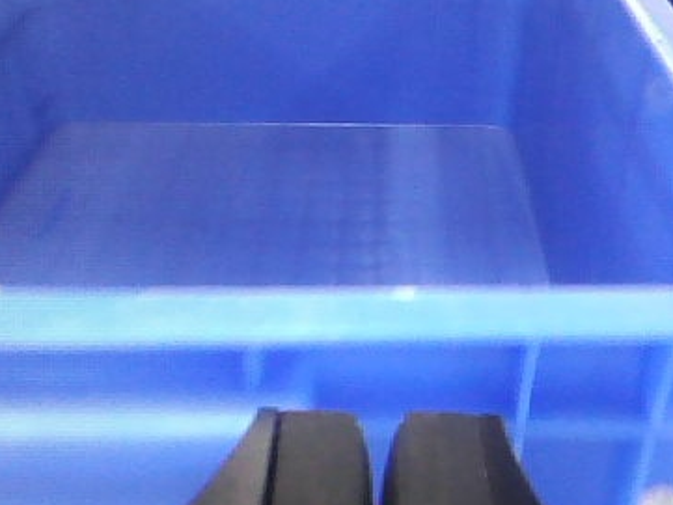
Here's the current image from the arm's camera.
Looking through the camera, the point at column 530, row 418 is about eighteen centimetres away.
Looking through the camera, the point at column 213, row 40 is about fifty-six centimetres away.
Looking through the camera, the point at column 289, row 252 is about forty-seven centimetres away.
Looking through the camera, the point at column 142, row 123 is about fifty-nine centimetres away.
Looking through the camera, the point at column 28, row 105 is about fifty-four centimetres away.
